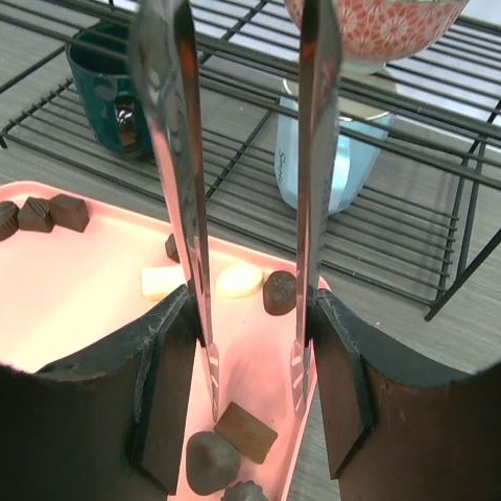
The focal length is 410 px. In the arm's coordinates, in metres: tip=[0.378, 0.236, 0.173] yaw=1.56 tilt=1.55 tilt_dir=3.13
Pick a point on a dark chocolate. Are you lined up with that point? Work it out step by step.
Dark chocolate: pixel (0, 224)
Where the gripper would land if lowered vertically: (244, 413)
Error right in the picture: about -0.199 m
Error up in the picture: about 0.138 m
Picture right, in the arm's axes = (cos(yaw), sin(yaw)) = (cos(1.56), sin(1.56)) = (0.011, 1.000)
Picture up, in the arm's axes = (-sin(yaw), cos(yaw)) = (-1.000, 0.011)
Move = error right * picture right + error up * picture up = -0.199 * (0.011, 1.000) + 0.138 * (-1.000, 0.011) = (-0.140, -0.197) m
Target = tip + move = (0.378, 0.236) + (-0.140, -0.197) = (0.238, 0.039) m
Distance to move = sqrt((-0.140)^2 + (-0.197)^2) = 0.242 m
Lined up (within 0.02 m)? 0.242 >= 0.02, so no
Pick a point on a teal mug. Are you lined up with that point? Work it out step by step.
Teal mug: pixel (109, 98)
Where the gripper would land if lowered vertically: (244, 413)
Error right in the picture: about -0.116 m
Error up in the picture: about 0.215 m
Picture right, in the arm's axes = (cos(yaw), sin(yaw)) = (cos(1.56), sin(1.56)) = (0.011, 1.000)
Picture up, in the arm's axes = (-sin(yaw), cos(yaw)) = (-1.000, 0.011)
Move = error right * picture right + error up * picture up = -0.116 * (0.011, 1.000) + 0.215 * (-1.000, 0.011) = (-0.216, -0.114) m
Target = tip + move = (0.378, 0.236) + (-0.216, -0.114) = (0.162, 0.122) m
Distance to move = sqrt((-0.216)^2 + (-0.114)^2) = 0.244 m
Lined up (within 0.02 m)? 0.244 >= 0.02, so no
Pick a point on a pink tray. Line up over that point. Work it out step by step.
Pink tray: pixel (4, 300)
Where the gripper would land if lowered vertically: (244, 413)
Error right in the picture: about -0.180 m
Error up in the picture: about 0.078 m
Picture right, in the arm's axes = (cos(yaw), sin(yaw)) = (cos(1.56), sin(1.56)) = (0.011, 1.000)
Picture up, in the arm's axes = (-sin(yaw), cos(yaw)) = (-1.000, 0.011)
Move = error right * picture right + error up * picture up = -0.180 * (0.011, 1.000) + 0.078 * (-1.000, 0.011) = (-0.080, -0.179) m
Target = tip + move = (0.378, 0.236) + (-0.080, -0.179) = (0.298, 0.057) m
Distance to move = sqrt((-0.080)^2 + (-0.179)^2) = 0.196 m
Already lined up (within 0.02 m)? 0.196 >= 0.02, so no
